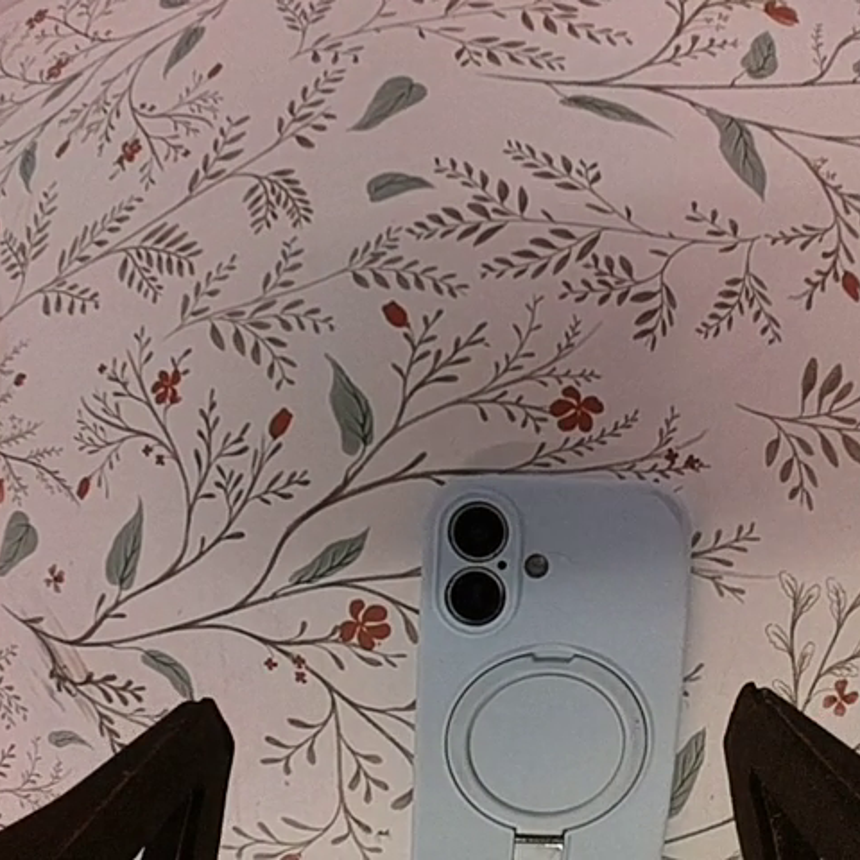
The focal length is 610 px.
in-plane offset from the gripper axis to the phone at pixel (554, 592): Right by 0.9 inches; down by 0.9 inches
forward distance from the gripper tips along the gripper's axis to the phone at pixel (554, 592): 2.5 inches
